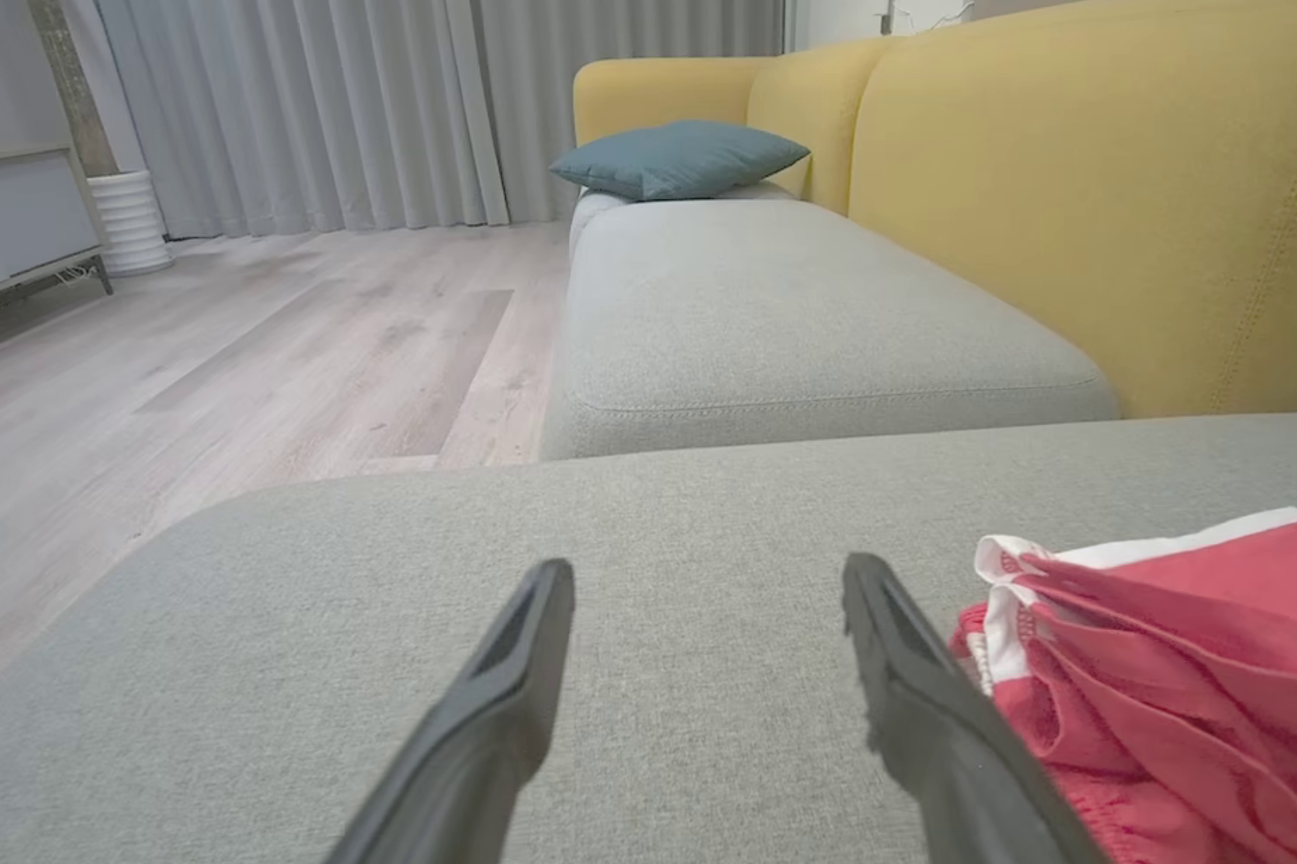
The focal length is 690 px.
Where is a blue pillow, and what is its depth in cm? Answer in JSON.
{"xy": [677, 153], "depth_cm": 157.7}
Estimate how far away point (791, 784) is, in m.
0.222
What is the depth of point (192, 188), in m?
3.199
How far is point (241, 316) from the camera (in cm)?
208.1
